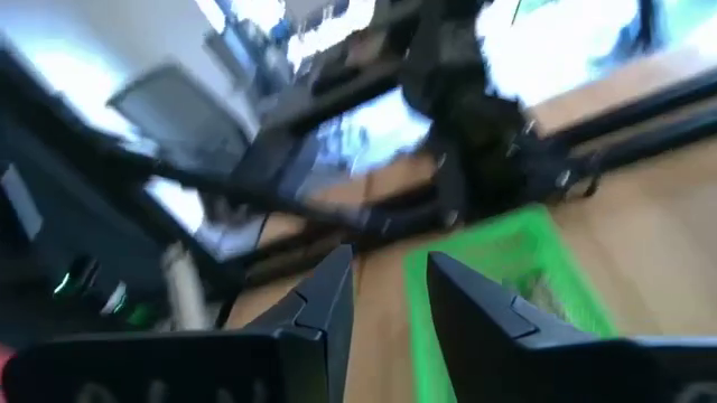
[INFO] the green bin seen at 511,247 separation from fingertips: 21.4 cm
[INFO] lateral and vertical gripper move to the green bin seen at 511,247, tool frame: 10.7 cm right, then 8.2 cm down
